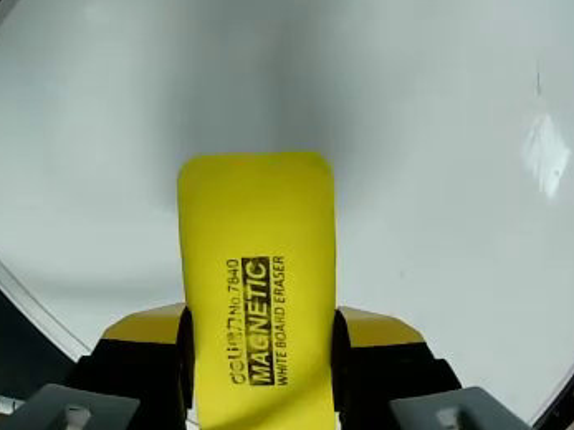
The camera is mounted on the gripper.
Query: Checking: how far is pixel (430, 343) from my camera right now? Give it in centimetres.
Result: 21.0 cm.
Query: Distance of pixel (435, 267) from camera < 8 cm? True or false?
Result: False.
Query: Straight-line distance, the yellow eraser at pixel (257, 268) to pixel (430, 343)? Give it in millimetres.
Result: 166 mm.
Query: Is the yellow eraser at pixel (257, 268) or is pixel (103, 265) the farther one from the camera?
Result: Pixel (103, 265).
